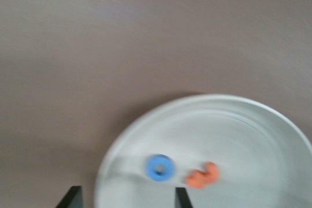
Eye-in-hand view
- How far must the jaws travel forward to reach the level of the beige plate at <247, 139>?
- 3.9 centimeters
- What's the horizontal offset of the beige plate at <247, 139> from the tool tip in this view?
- 10.3 centimeters to the right
